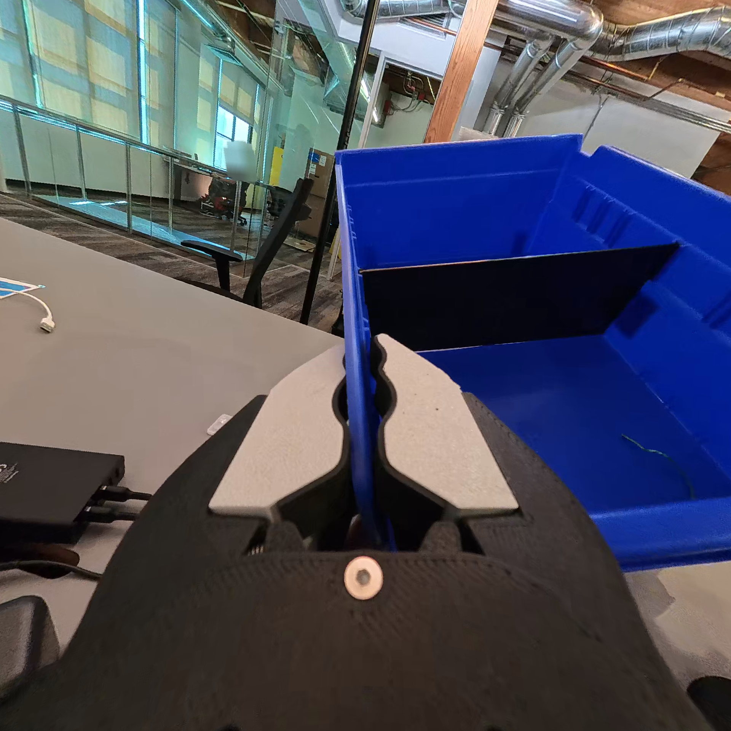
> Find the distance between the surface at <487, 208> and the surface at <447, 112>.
263.5 cm
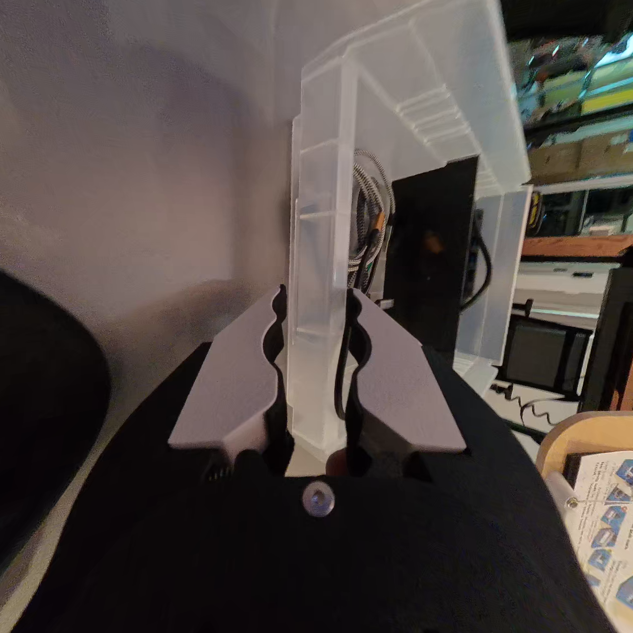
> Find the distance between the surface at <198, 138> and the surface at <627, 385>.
167.0 cm
